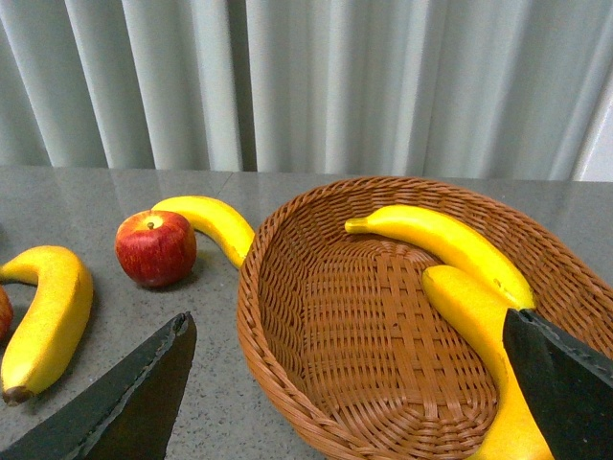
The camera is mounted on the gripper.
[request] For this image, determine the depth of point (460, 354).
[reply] It's roughly 286 millimetres from the lens.
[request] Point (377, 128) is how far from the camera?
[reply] Estimated at 641 millimetres.
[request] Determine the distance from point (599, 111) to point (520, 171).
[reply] roughly 135 millimetres
